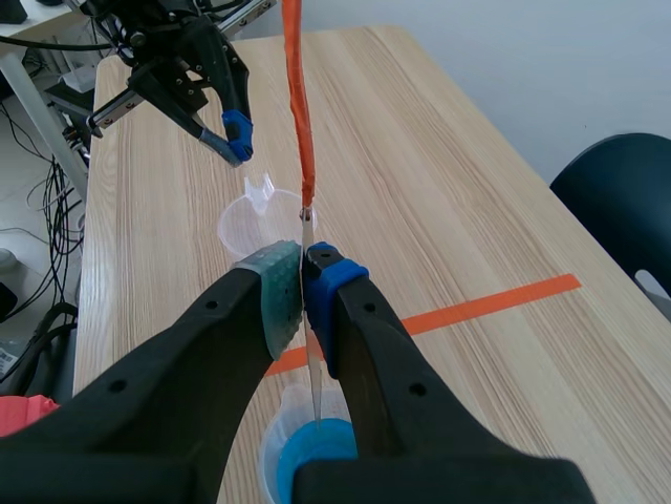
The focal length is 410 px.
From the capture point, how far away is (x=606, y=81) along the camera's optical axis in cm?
83.3

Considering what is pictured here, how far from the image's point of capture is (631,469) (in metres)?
0.348

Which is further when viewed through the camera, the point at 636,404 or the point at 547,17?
the point at 547,17

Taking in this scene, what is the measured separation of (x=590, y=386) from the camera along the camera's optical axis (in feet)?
1.285

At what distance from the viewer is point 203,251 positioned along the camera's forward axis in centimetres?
47.4

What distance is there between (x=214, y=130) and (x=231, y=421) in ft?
1.916

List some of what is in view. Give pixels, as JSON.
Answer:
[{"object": "blue beaker", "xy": [311, 450]}, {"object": "pipette", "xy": [312, 362]}]

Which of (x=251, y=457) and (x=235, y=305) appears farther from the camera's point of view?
(x=251, y=457)

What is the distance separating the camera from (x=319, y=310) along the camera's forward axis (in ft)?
0.358

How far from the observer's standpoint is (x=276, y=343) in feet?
0.367

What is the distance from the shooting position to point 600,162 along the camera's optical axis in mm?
565

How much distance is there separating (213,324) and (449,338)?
0.371 m

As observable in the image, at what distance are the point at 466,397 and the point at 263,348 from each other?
32.9 cm

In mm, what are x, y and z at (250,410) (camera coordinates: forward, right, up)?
(369, -83, -145)

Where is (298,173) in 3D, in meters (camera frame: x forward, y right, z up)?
(0.558, -0.060, 0.103)

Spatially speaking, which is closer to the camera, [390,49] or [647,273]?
[647,273]

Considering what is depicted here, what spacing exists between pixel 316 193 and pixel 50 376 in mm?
477

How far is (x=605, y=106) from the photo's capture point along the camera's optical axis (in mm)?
860
